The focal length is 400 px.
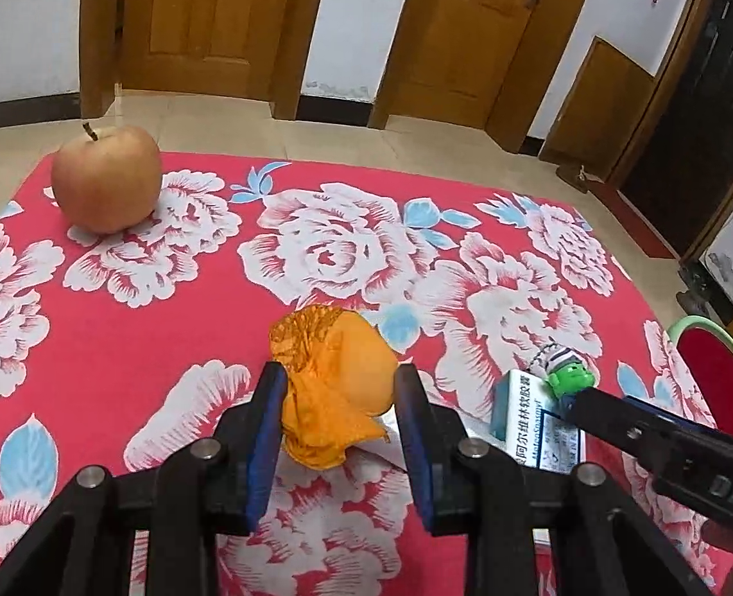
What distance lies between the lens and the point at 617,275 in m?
0.338

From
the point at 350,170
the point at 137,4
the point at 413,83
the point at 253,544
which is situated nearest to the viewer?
the point at 253,544

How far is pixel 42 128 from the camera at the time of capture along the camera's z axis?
1.128 m

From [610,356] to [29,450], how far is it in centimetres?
34.9

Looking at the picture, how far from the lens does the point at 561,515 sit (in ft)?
0.219

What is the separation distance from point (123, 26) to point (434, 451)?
2073 mm

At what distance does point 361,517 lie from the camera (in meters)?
0.141

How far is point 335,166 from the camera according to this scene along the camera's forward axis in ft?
1.043

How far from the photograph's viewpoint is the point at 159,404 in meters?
0.148

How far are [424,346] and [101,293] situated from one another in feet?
0.581

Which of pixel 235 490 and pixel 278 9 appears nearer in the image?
pixel 235 490

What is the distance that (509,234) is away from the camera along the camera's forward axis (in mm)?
322

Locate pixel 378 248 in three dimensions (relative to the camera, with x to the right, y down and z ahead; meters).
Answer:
(0.008, -0.033, 0.258)

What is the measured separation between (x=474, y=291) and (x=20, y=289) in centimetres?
27.9

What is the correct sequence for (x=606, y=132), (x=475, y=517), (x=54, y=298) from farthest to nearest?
(x=606, y=132), (x=54, y=298), (x=475, y=517)

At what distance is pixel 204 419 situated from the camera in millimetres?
151

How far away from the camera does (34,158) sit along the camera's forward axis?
1.006m

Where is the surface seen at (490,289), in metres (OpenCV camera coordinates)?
(0.085, -0.005, 0.261)

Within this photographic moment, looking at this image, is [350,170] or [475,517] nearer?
[475,517]

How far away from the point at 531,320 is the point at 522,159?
217.2 cm

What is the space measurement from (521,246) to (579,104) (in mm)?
2273

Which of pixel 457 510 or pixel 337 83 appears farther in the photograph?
pixel 337 83

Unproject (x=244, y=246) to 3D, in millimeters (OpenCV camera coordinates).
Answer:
(-73, -31, 227)
